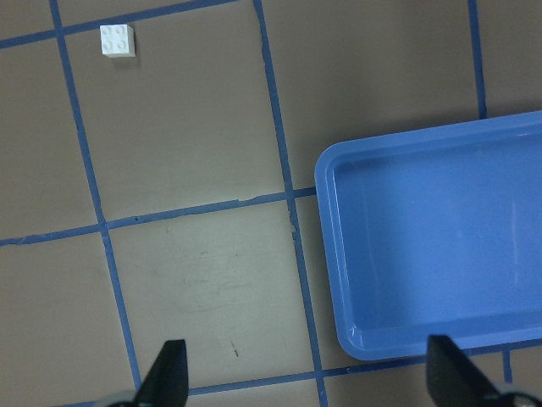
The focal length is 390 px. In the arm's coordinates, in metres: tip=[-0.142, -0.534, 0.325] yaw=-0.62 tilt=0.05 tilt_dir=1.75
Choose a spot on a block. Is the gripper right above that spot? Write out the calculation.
Block: pixel (117, 37)
Where the gripper would land: (294, 229)
Gap right in the picture ~ -0.199 m
Gap up in the picture ~ 0.230 m
Picture right, in the arm's axes = (cos(yaw), sin(yaw)) = (cos(-0.62), sin(-0.62)) = (0.814, -0.581)
Picture up, in the arm's axes = (-sin(yaw), cos(yaw)) = (0.581, 0.814)
Move = gap right * picture right + gap up * picture up = -0.199 * (0.814, -0.581) + 0.230 * (0.581, 0.814) = (-0.028, 0.303) m
New position = tip + move = (-0.142, -0.534) + (-0.028, 0.303) = (-0.170, -0.231) m
Distance to move = sqrt((-0.028)**2 + 0.303**2) = 0.304 m
Lined up (within 0.02 m)? 0.304 >= 0.02, so no
